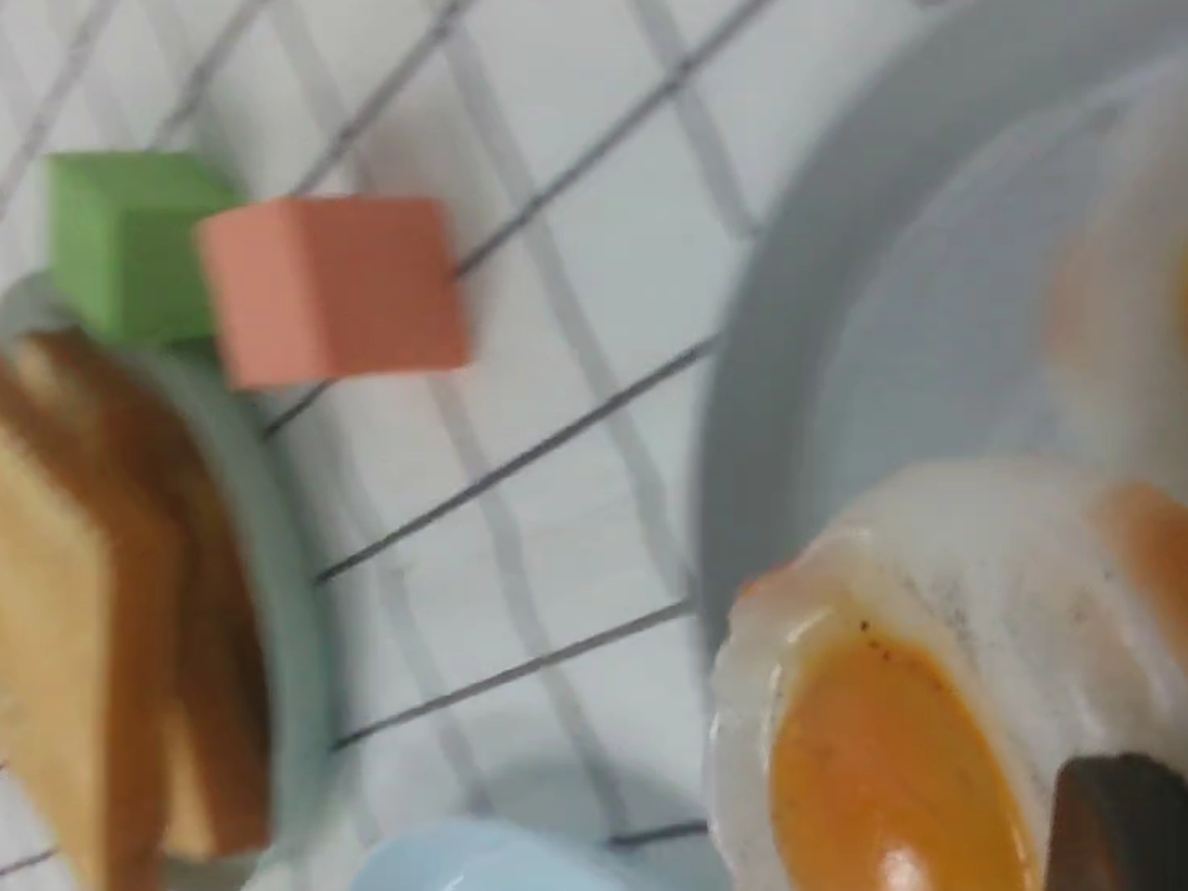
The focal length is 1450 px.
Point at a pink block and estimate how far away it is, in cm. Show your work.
Position in the image: (329, 268)
Edge pixels: (212, 299), (454, 274)
Size in pixels = √((454 - 212)² + (299 - 274)²) = 243 px
True size ≈ 4.9 cm
Depth = focal length × true size / size in pixels = 1450 × 4.9 / 243 = 29.2 cm
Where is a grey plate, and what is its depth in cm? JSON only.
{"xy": [879, 356], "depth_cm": 21.1}
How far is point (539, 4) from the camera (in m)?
0.26
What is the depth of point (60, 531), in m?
0.34
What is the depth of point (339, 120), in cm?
31.0
